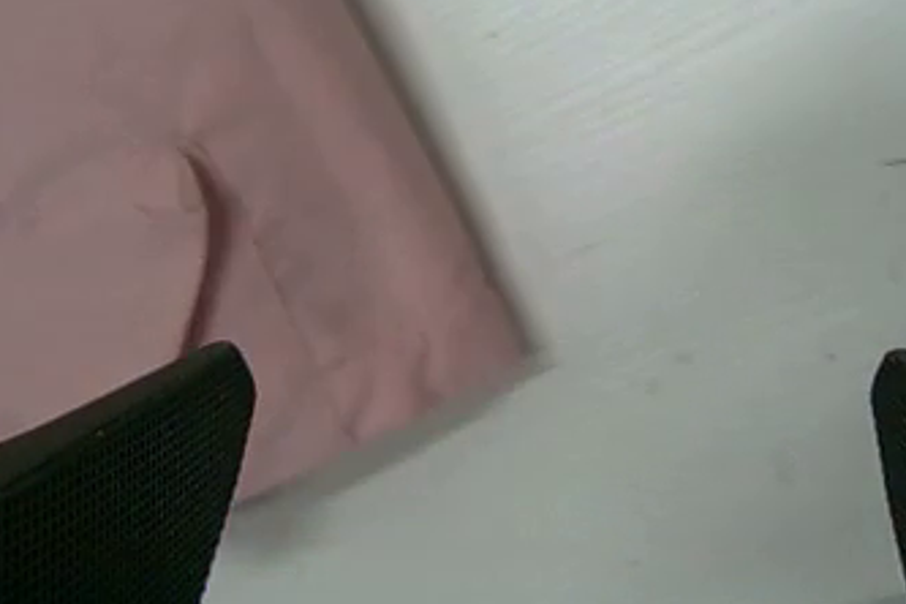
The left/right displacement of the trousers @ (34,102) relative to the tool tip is 18.4 centimetres to the left.
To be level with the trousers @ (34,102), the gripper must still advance 17.8 centimetres.
